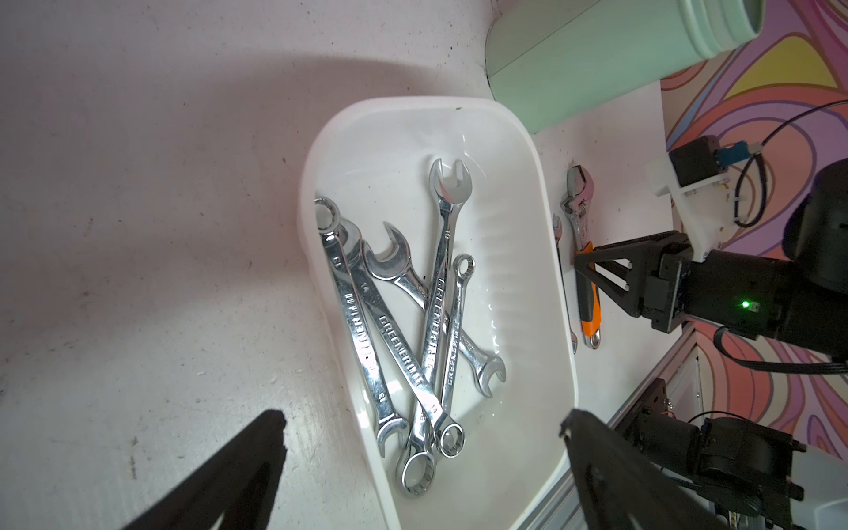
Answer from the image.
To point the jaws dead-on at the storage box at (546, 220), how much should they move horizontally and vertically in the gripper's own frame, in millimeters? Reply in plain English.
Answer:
Pointing the fingers straight at the storage box at (546, 220) calls for a shift of 87 mm to the right and 16 mm up.
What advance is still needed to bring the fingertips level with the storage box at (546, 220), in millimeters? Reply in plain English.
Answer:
Along the tool axis, the storage box at (546, 220) sits beyond the tool tip by 140 mm.
